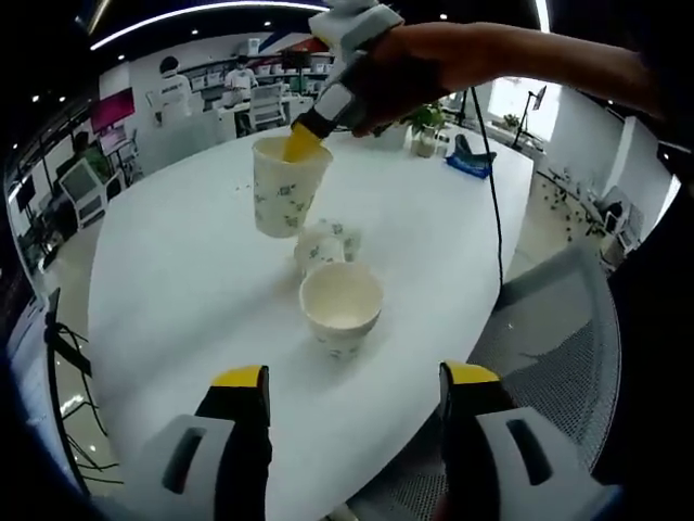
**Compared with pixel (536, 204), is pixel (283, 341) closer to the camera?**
yes

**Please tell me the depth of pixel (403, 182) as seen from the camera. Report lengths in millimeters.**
587 mm

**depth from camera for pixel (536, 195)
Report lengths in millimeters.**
2732 mm

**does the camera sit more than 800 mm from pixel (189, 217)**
no

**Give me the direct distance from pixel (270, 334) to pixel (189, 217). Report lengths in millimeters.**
381 mm

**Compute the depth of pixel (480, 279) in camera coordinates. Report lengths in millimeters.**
352 mm

